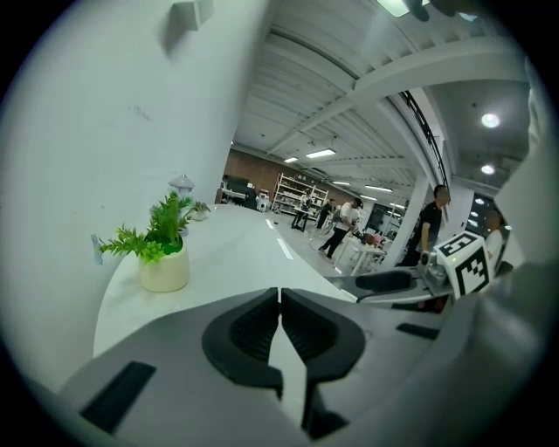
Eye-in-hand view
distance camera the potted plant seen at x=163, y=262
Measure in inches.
7 in
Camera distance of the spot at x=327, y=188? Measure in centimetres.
497 cm
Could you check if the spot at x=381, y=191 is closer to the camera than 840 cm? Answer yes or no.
yes
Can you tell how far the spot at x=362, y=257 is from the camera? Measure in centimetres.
225 cm
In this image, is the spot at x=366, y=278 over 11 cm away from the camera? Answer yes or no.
yes
